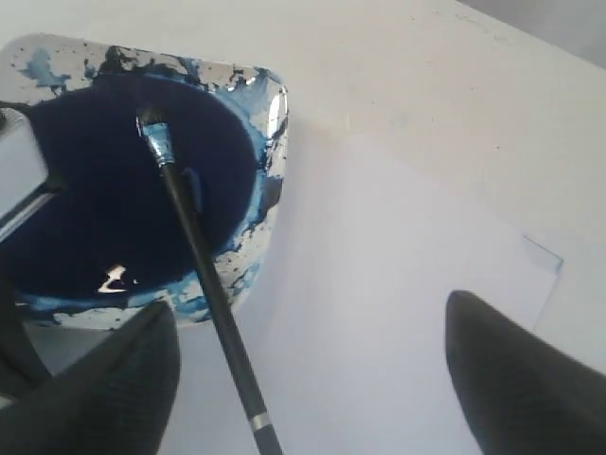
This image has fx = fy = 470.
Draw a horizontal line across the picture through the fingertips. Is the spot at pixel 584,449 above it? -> no
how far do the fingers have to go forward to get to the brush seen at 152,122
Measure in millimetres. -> 261 millimetres
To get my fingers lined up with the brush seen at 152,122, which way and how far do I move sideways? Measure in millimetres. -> left by 113 millimetres
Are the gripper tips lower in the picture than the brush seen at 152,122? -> yes
